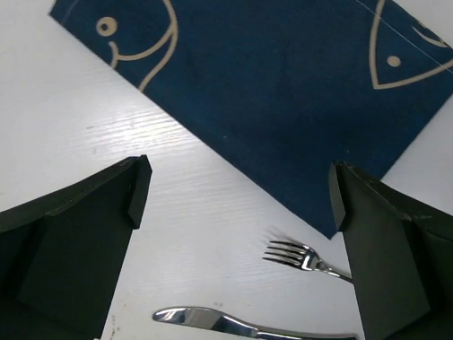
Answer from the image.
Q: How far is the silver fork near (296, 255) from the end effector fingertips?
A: Approx. 257 mm
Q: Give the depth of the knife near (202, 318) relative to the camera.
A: Approx. 379 mm
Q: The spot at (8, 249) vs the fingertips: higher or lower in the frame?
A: Lower
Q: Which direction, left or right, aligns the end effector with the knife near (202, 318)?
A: Left
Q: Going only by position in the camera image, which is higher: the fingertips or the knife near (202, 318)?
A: The fingertips
